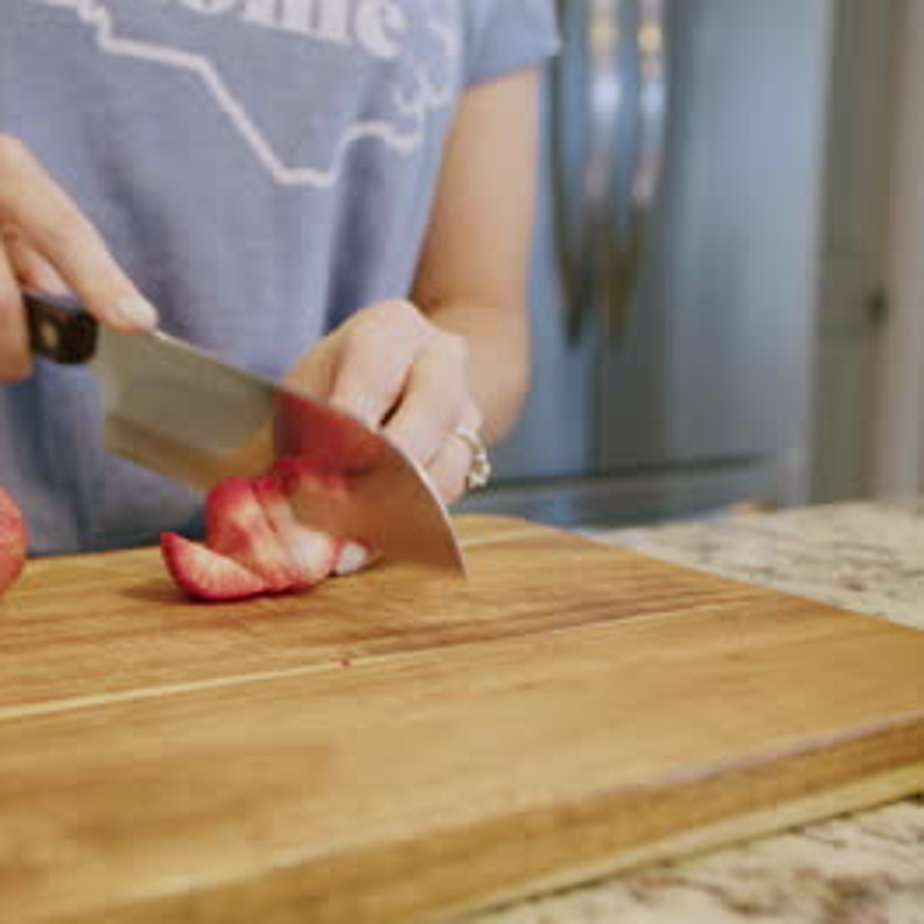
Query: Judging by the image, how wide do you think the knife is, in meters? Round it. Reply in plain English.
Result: The width across the knife works out to 0.04m.
